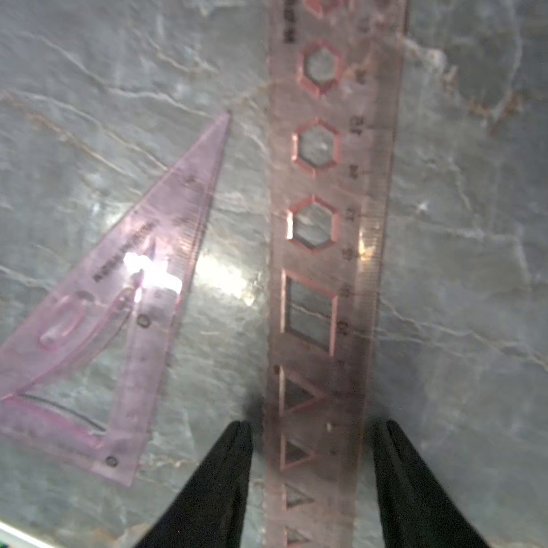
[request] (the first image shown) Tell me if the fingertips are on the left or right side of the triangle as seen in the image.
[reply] right
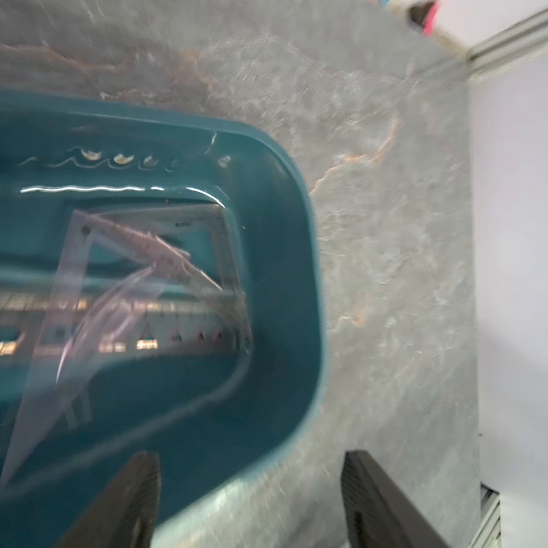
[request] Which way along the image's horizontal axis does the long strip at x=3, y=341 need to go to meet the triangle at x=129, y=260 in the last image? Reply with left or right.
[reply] right
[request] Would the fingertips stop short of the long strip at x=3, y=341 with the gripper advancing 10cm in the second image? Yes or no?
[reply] no
